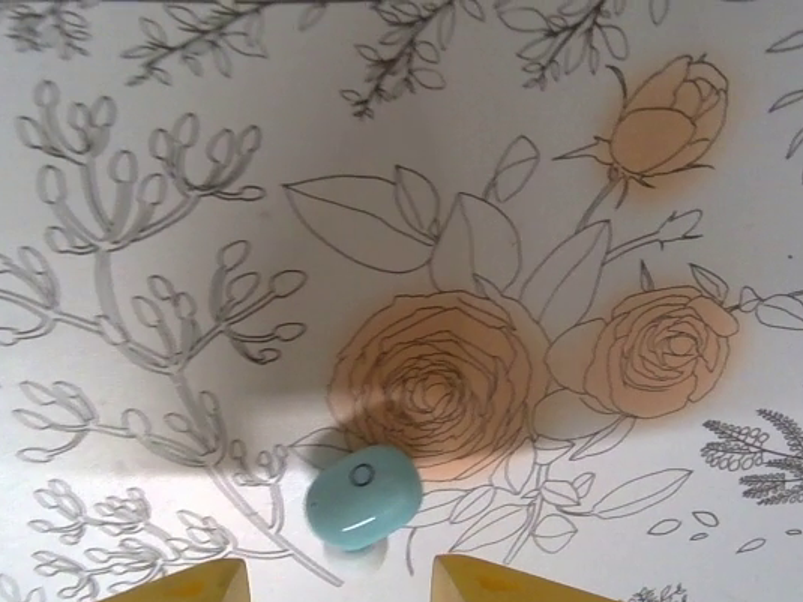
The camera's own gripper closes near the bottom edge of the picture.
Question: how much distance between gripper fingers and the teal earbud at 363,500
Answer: 16 millimetres.

